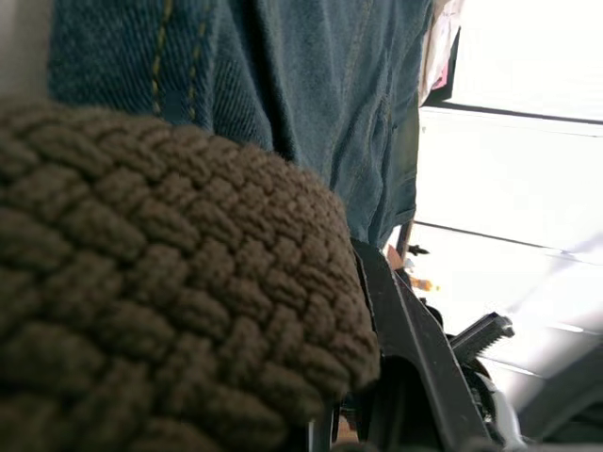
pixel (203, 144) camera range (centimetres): 6.1
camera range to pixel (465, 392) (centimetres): 6.1
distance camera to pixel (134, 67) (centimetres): 6.4
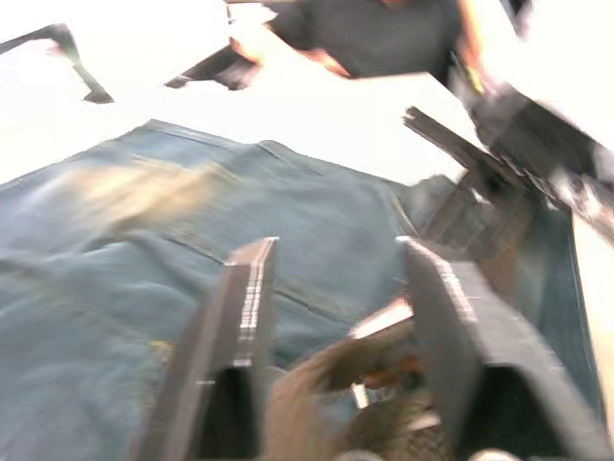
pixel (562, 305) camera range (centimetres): 23.6
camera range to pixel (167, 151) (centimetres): 42.2
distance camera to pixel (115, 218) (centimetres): 31.3
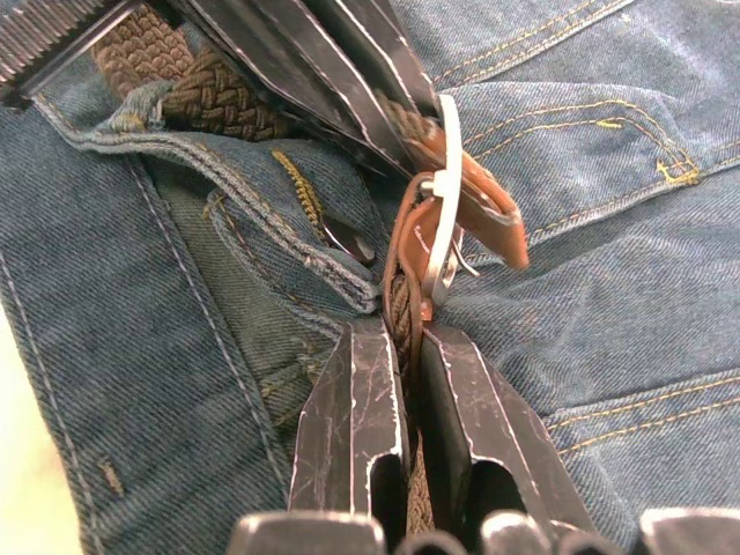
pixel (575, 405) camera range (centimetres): 12.5
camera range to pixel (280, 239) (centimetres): 10.4
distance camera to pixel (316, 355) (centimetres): 11.1
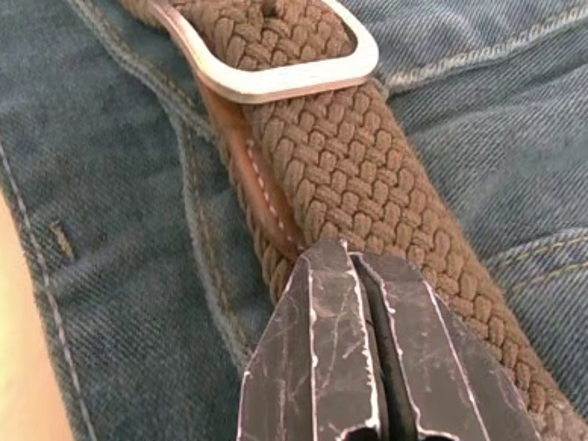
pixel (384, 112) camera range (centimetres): 12.3
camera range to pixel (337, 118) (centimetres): 11.9
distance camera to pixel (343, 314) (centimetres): 7.1
